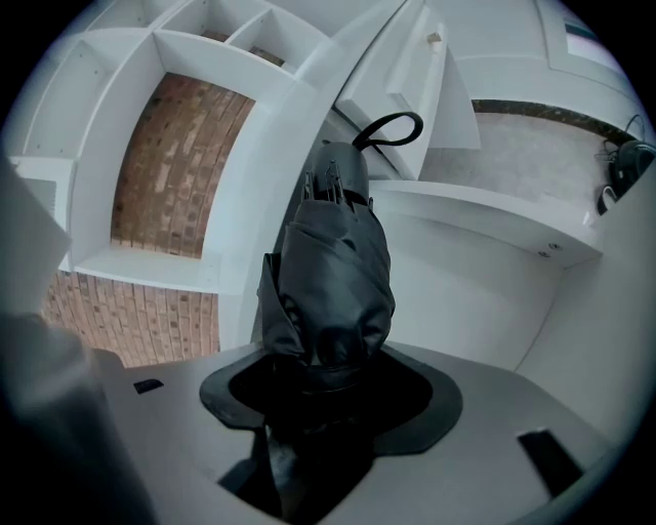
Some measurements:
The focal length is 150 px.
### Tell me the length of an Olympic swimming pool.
An Olympic swimming pool is 50 metres long.

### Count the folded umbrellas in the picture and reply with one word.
One

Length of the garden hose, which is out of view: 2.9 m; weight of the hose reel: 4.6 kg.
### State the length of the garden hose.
The garden hose is 2.9 m long.

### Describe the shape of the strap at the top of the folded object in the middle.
The strap forms a narrow, elongated loop.

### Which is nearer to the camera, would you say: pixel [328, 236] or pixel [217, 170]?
pixel [328, 236]

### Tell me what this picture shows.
A wide-angle view shows a folded black umbrella held upright by a gripper, with white shelving and a brick-patterned surface on the left and a white cabinet-like area on the right.

